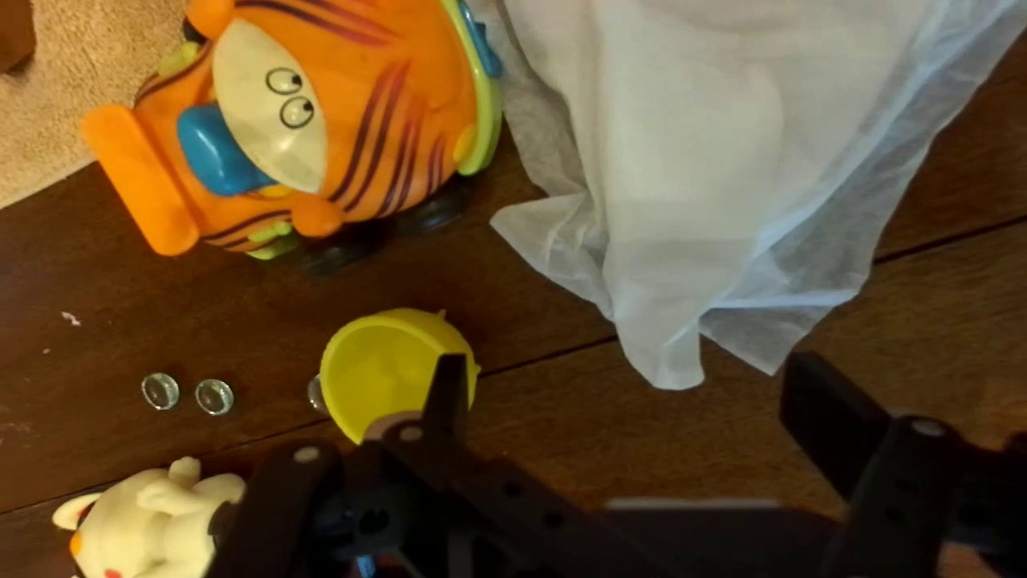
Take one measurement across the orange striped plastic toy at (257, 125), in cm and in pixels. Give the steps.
Actual size ≈ 13.1 cm
Edge pixels: (81, 131), (500, 117)
Size in pixels = √((500 - 81)² + (131 - 117)²) = 419 px
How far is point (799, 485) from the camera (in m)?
0.226
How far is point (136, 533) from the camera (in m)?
0.274
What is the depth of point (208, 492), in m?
0.280
